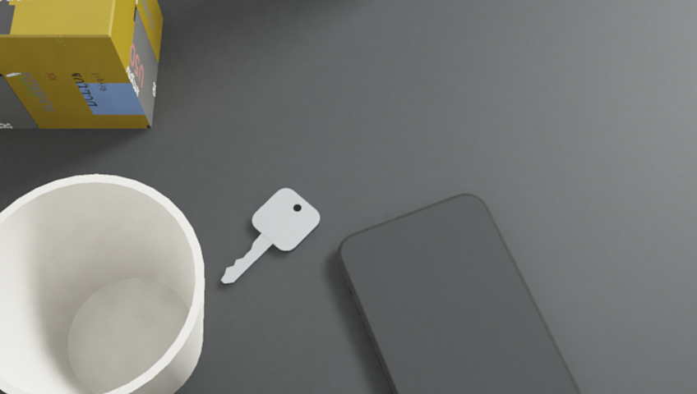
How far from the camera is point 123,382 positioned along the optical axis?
1.185ft

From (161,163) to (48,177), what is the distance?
52 mm

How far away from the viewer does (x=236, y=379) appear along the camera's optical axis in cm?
36.5

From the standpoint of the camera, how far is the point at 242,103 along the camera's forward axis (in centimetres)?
41.9

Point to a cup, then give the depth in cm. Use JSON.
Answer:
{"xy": [98, 290], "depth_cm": 37.7}

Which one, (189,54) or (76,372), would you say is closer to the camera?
(76,372)

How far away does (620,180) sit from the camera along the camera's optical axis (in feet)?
1.318

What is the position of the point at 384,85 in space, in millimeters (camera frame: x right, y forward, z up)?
(17, 423, 54)

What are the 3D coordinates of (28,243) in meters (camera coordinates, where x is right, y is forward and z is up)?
(-0.121, 0.328, -0.018)

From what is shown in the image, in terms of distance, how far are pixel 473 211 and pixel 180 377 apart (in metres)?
0.145

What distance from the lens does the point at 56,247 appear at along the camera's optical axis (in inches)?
13.44

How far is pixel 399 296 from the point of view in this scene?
371 mm

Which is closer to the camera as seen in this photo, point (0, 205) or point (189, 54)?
point (0, 205)

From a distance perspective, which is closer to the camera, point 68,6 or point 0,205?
point 68,6

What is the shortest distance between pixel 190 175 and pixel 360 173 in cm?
7.9

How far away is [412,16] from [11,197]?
213 mm

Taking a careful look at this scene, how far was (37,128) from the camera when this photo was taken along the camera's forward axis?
41.4 cm

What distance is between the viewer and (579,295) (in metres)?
0.379
